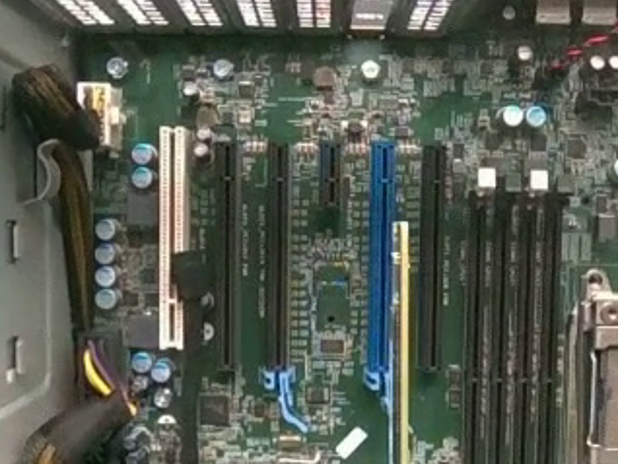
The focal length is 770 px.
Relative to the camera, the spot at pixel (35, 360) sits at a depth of 27.1 cm.
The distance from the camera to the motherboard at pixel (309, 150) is 30.9 cm.
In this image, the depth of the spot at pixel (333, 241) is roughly 31.0 cm.
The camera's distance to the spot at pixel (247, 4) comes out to 27.0 cm.
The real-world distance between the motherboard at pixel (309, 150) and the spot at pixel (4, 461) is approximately 15.8 cm.
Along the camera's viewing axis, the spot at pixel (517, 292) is 30.6 cm out.
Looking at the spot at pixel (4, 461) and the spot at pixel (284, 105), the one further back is the spot at pixel (284, 105).
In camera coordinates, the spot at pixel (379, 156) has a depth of 30.0 cm.
